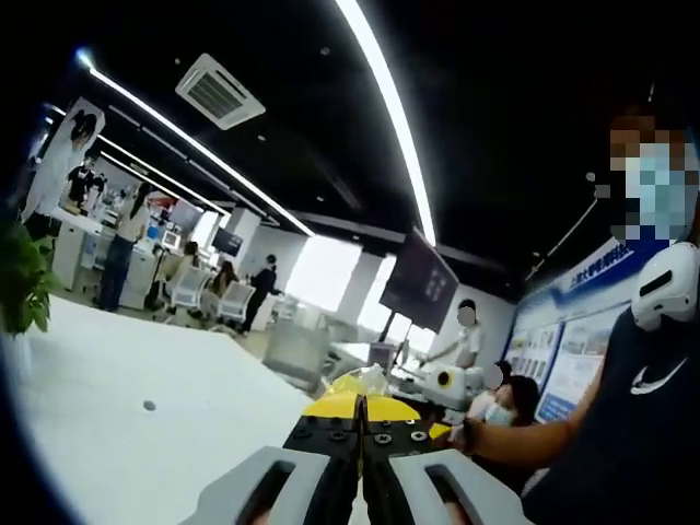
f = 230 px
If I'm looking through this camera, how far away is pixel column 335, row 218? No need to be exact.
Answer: Around 4.7 m
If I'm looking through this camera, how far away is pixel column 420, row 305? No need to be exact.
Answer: Around 1.1 m
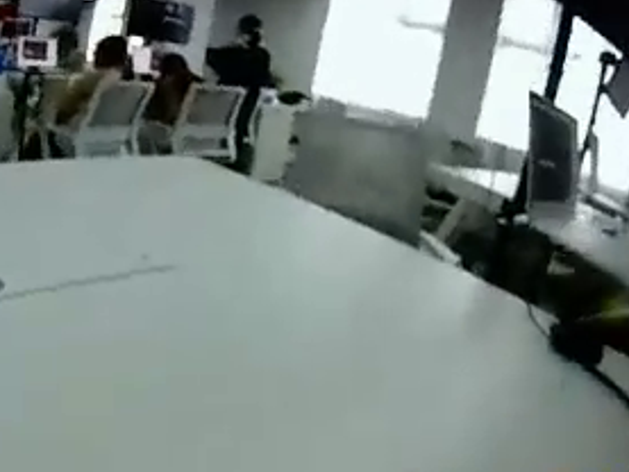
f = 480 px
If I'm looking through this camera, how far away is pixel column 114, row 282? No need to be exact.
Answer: Around 0.5 m
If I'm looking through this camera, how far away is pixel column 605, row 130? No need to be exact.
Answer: Around 3.7 m
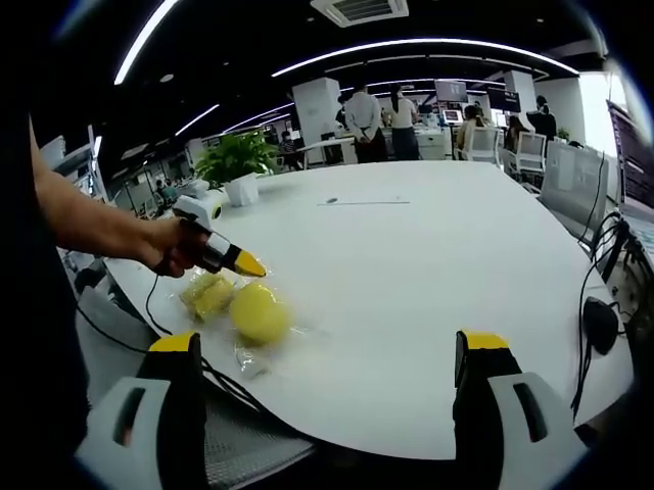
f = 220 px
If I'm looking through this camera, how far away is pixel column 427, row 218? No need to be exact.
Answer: Around 0.5 m
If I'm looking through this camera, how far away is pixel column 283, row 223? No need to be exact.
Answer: Around 0.6 m
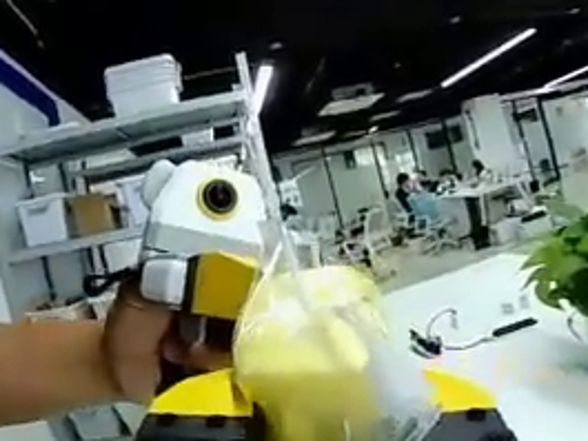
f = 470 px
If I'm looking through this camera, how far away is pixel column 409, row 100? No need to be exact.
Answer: Around 5.8 m
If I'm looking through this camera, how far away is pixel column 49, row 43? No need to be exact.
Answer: Around 3.0 m
